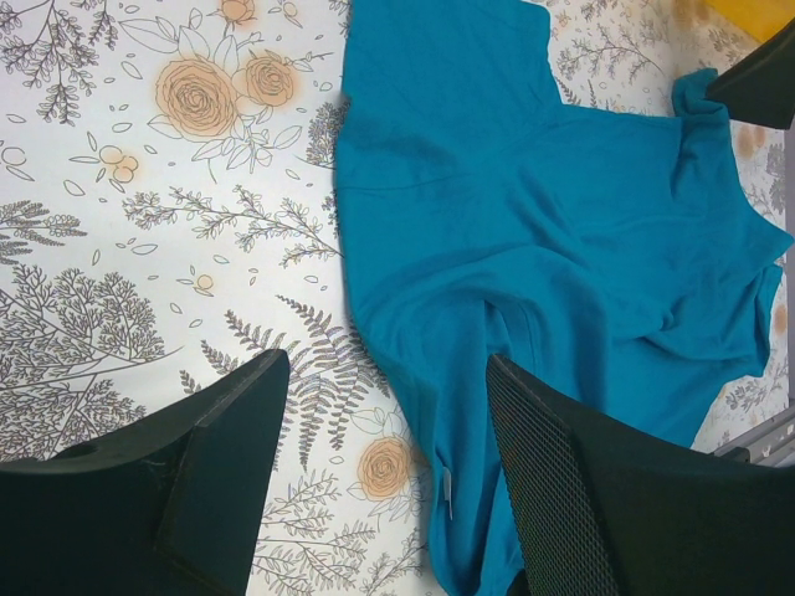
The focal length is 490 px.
Prompt: How far do the fingertips need to slide left or right to match up with the teal cloth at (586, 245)?
(a) right by 166 mm
(b) left by 166 mm
Response: a

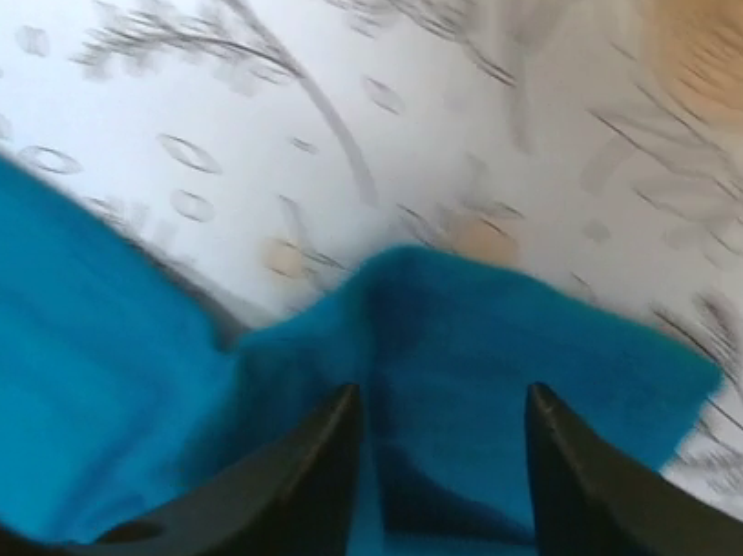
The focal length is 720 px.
Prompt: How far do the fingertips need to slide left or right to match up with the teal cloth at (52, 389)?
(a) left by 93 mm
(b) right by 93 mm
Response: a

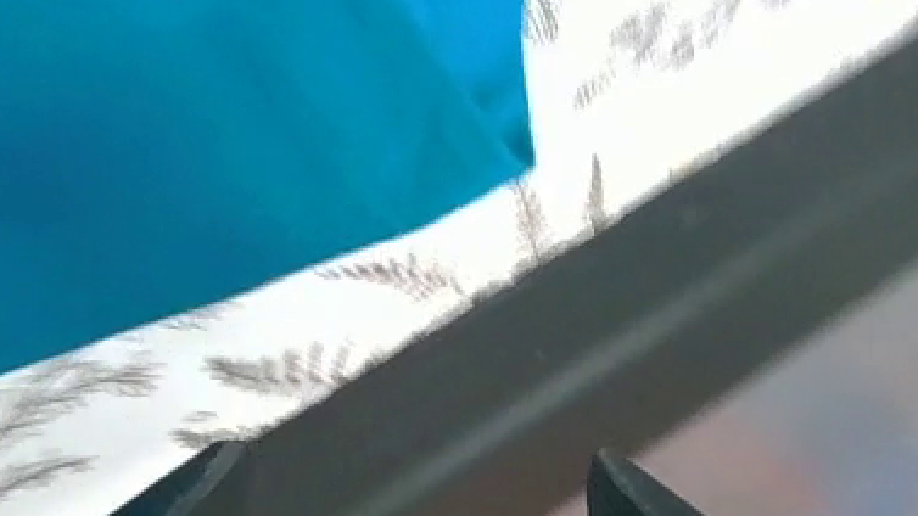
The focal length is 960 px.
Prompt: How far do the fingertips need to slide left or right to match up with the teal fabric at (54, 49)?
(a) left by 44 mm
(b) right by 44 mm
Response: a

